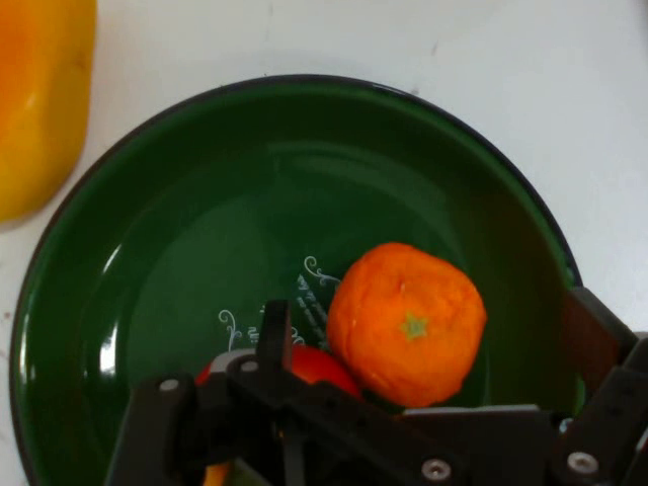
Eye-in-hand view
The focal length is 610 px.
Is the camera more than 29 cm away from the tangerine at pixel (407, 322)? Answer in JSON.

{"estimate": false}

